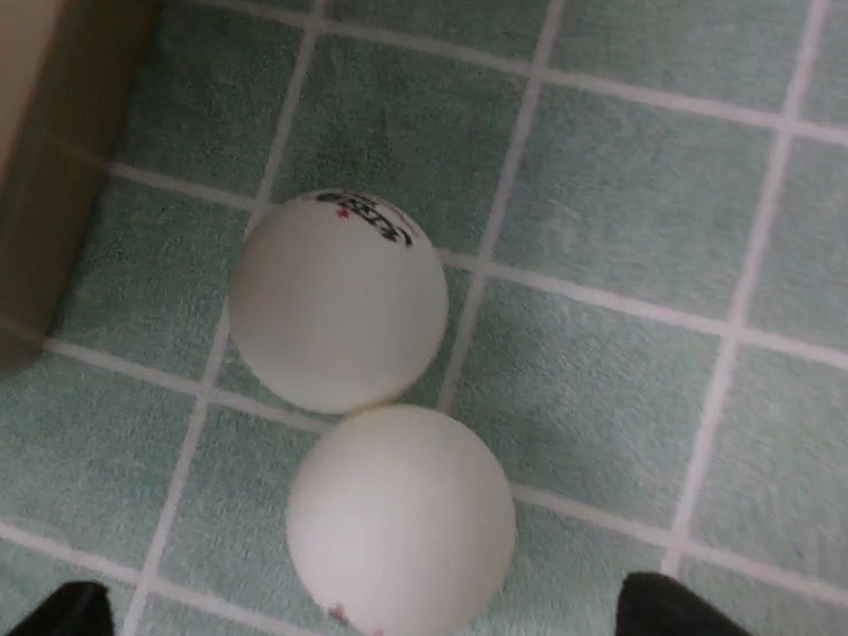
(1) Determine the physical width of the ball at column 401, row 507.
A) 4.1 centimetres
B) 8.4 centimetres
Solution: A
